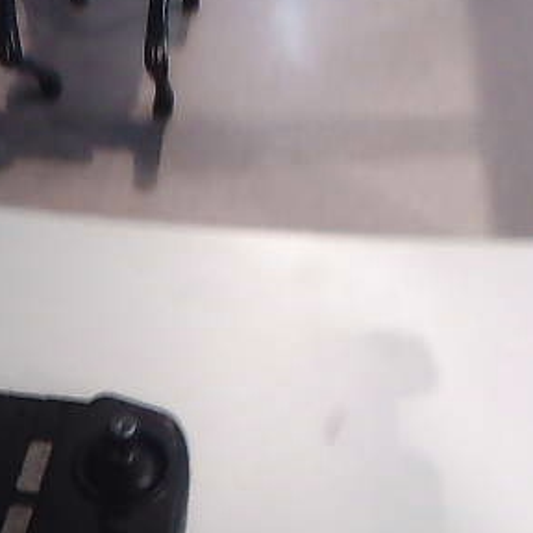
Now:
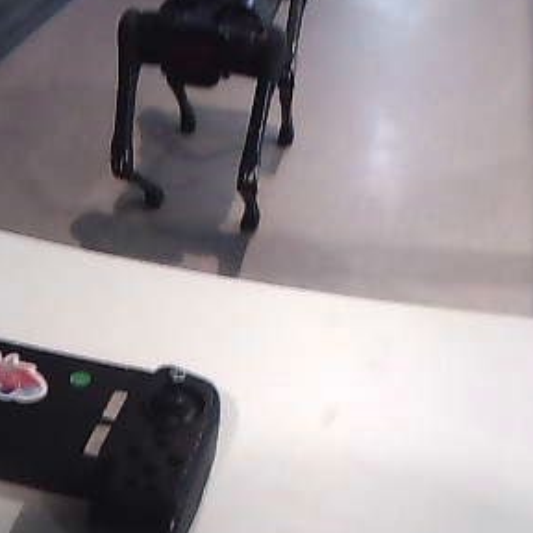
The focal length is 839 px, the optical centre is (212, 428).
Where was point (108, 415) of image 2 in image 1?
[26, 486]
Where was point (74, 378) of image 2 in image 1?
out of view
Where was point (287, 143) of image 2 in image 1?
[193, 6]
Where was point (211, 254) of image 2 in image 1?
[124, 148]
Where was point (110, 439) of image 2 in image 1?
[33, 530]
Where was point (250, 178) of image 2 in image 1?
[159, 55]
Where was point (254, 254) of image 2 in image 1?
[173, 144]
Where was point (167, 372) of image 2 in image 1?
[108, 413]
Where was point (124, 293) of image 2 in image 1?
[27, 265]
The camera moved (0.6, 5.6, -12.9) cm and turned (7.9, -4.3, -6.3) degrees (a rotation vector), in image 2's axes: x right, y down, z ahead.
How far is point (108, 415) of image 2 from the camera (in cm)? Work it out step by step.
Match in image 1: (26, 486)
Lens distortion: small
Corrected for the turn = (26, 486) rotated by (-7.9, 4.3, 6.3) degrees = (77, 585)
Shift in y = 585 - 415 = 170 px
Pixels from centre = 585 - 428 = 157 px
Depth = (focal length * move down - pixels from centre * move ahead) / shift = (839 * 5.6 - 157 * (-12.9)) / 170 = (4698.4 - (-2025.3)) / 170 = 6723.7 / 170 = 39.6 cm
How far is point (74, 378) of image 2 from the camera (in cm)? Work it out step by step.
Match in image 1: out of view, so can't triangulate
Depth by eye: about 41.6 cm
